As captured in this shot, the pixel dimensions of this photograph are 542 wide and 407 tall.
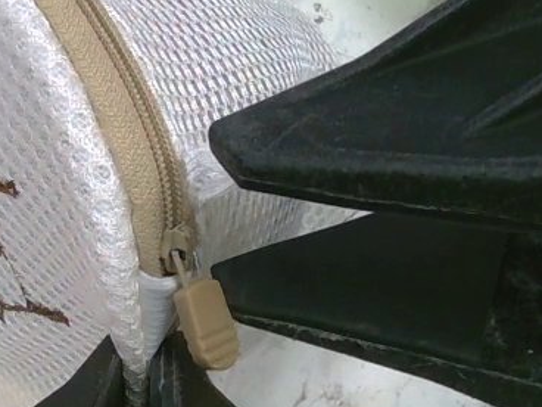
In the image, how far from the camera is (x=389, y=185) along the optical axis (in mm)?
93

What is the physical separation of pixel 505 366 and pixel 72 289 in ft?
0.270

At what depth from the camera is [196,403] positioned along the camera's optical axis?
9.4cm

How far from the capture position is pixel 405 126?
100 mm

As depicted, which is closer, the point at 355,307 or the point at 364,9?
the point at 355,307

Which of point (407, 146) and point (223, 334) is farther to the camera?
point (223, 334)

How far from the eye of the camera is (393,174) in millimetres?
92

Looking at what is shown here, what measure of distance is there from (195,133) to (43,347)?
0.241 ft

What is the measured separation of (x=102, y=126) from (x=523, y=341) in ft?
0.264

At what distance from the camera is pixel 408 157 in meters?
0.094

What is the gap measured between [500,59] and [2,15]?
0.086 m

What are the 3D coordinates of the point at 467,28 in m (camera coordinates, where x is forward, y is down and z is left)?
(0.114, -0.028, -0.032)

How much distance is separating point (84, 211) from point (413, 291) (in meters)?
0.062

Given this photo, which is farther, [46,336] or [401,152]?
[46,336]

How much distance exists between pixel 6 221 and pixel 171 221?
4.9 centimetres

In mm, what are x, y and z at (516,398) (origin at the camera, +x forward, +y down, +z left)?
(111, 33, -41)

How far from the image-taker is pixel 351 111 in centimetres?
10.4

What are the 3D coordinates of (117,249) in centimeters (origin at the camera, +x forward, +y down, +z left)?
(11.2, 0.8, 2.8)

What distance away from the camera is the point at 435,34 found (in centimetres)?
11.2

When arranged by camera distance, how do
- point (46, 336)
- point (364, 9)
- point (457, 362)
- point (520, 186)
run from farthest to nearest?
1. point (364, 9)
2. point (46, 336)
3. point (457, 362)
4. point (520, 186)

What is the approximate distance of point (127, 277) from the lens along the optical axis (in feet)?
0.370

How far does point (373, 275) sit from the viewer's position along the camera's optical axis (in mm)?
124

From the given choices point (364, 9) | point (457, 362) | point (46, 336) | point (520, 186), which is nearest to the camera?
point (520, 186)
